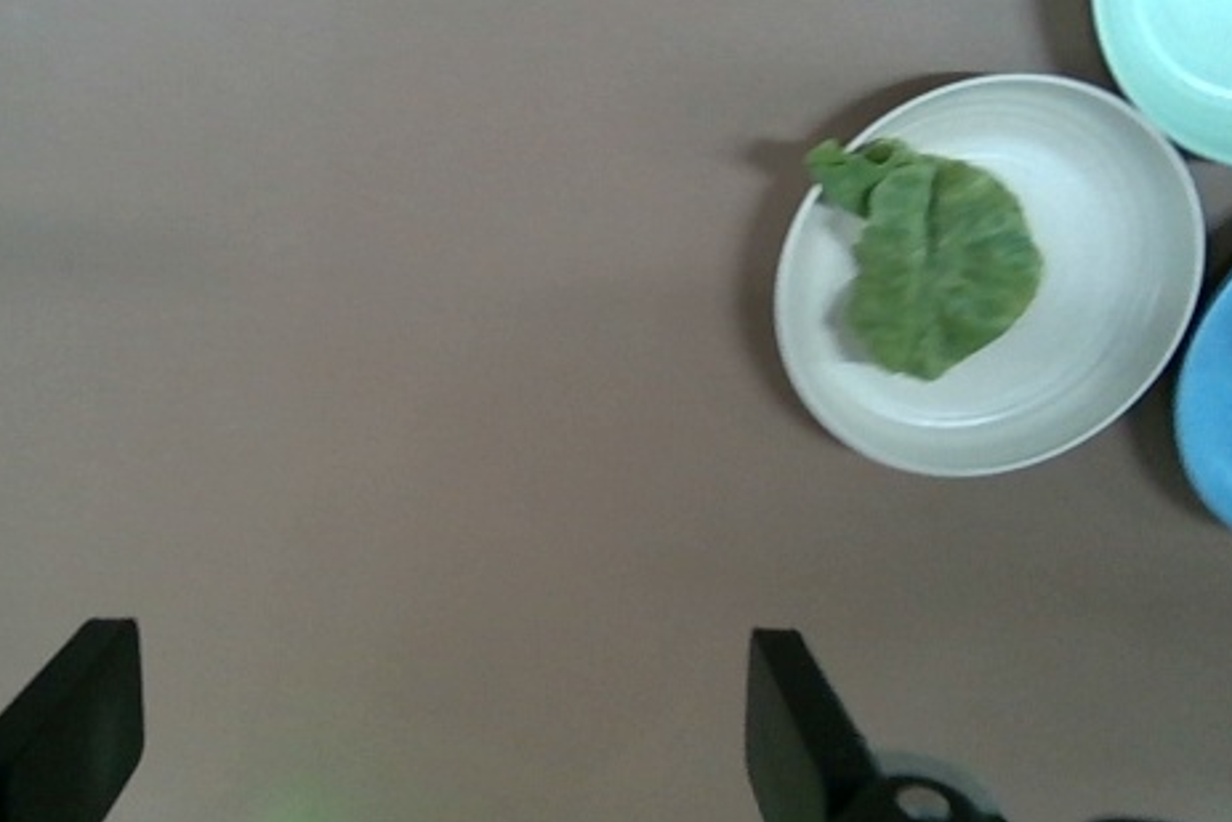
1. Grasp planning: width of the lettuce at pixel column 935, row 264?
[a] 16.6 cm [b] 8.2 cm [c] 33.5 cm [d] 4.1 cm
b
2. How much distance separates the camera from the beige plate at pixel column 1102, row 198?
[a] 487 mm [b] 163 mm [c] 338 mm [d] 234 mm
a
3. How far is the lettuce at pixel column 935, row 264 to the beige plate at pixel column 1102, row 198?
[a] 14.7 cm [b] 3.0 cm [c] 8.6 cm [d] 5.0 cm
c
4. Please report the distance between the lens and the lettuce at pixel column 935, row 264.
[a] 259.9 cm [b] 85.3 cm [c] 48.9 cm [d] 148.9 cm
c
